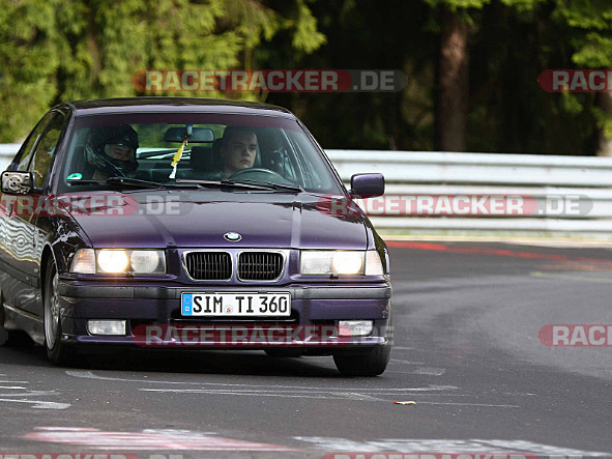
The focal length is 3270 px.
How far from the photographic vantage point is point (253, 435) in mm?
13685

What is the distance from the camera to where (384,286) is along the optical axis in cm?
1830

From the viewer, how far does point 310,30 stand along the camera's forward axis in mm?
60072

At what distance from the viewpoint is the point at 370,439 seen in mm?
13660

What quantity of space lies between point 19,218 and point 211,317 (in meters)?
3.20

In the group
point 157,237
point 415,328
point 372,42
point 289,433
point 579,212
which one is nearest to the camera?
point 289,433

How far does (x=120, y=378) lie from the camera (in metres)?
17.6

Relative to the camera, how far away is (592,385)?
19.0 m

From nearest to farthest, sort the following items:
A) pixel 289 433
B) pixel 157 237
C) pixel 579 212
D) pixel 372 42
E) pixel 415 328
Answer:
pixel 289 433 → pixel 157 237 → pixel 415 328 → pixel 579 212 → pixel 372 42

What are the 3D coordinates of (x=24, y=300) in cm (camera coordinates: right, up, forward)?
(-172, -44, 1990)

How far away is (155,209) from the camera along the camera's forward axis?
1837cm

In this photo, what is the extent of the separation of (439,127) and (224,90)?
1099 cm

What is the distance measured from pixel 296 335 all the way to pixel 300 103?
163 feet

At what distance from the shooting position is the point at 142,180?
63.8 ft

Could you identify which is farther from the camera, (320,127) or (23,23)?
(320,127)

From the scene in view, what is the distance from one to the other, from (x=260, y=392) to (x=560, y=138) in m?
51.2

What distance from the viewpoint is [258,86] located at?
58.4 m

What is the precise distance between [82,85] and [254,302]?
34333 mm

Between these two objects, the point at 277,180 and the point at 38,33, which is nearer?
the point at 277,180

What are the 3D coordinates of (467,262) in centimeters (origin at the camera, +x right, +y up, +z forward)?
(191, -39, 3868)

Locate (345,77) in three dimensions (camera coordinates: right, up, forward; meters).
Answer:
(0.81, 3.12, 66.96)

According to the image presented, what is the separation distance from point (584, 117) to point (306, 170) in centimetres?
4596

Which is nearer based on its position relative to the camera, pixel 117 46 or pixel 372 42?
pixel 117 46
